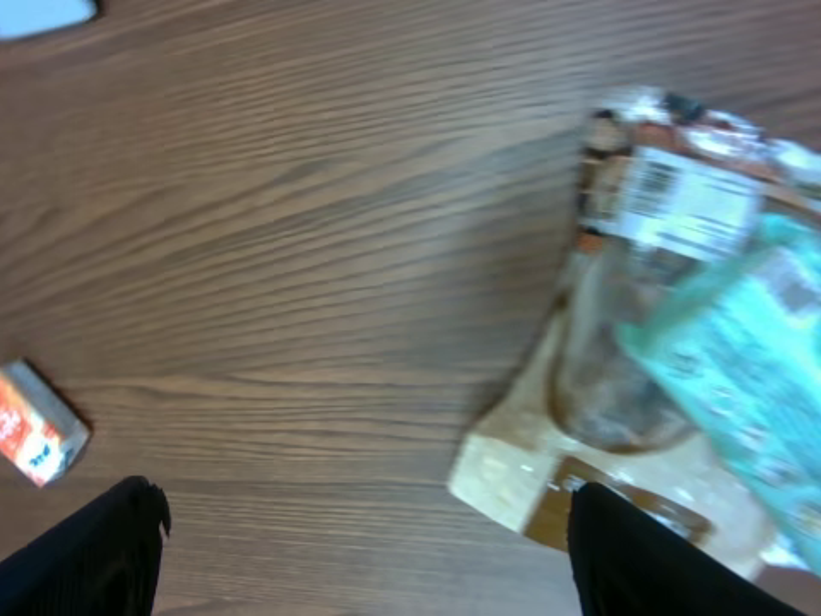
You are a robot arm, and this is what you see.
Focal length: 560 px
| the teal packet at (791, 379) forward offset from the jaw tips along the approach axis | 0.107 m |
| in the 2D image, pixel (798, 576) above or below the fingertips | below |
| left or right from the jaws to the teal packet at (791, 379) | right |
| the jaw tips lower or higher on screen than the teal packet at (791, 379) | lower |
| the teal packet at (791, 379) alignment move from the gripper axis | right: 0.155 m, then down: 0.040 m |
